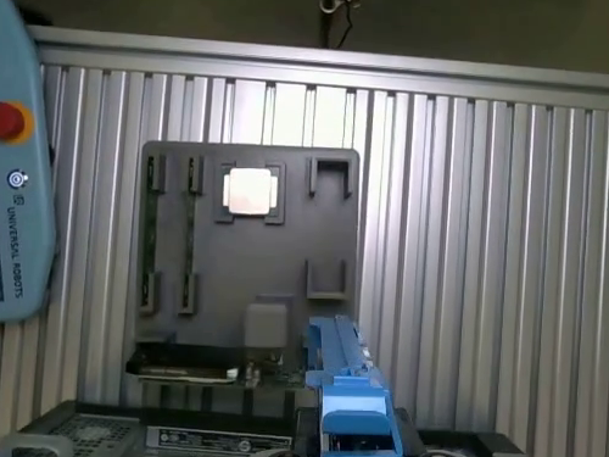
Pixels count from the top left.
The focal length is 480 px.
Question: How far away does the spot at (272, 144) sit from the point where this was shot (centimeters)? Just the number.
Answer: 46.3

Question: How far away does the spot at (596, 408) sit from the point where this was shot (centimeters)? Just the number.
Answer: 45.7

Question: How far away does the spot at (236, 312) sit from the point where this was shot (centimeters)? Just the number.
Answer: 44.7

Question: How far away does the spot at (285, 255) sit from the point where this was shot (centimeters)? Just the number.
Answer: 45.1

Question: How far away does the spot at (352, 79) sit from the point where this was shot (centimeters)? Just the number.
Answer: 46.9

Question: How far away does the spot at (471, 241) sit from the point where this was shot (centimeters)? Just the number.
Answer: 46.3

